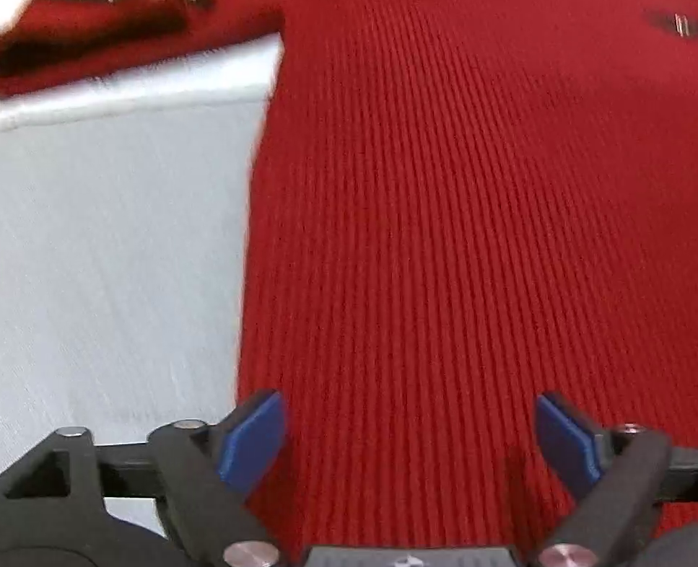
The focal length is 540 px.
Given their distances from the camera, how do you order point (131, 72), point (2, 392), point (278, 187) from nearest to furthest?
point (2, 392) < point (278, 187) < point (131, 72)

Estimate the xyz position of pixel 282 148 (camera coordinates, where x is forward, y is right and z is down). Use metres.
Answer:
(0.262, -0.034, -0.067)

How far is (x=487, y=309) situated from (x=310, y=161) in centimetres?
11.1

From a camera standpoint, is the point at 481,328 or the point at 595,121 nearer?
the point at 481,328

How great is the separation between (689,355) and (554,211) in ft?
0.304

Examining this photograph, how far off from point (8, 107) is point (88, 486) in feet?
1.062

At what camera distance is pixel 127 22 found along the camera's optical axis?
0.326 meters

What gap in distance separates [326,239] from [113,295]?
0.096 meters

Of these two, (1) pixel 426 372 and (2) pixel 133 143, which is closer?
(1) pixel 426 372

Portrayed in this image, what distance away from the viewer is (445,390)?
0.193m

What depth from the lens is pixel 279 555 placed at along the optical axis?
6.3 cm

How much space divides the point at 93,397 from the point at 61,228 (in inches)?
3.66

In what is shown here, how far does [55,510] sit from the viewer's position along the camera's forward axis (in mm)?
67

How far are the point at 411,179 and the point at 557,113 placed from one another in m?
0.104

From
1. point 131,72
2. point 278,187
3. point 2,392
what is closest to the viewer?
point 2,392

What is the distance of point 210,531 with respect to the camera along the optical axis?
0.225 feet

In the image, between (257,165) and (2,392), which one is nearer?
(2,392)

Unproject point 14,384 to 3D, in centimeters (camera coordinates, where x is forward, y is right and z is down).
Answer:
(19.4, -14.3, 4.2)

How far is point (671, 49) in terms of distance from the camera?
0.320 metres

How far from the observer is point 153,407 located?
7.52 inches

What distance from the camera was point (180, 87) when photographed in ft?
0.956

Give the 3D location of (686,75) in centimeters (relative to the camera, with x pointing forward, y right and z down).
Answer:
(30.3, 23.2, -14.7)

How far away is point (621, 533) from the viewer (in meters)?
0.063
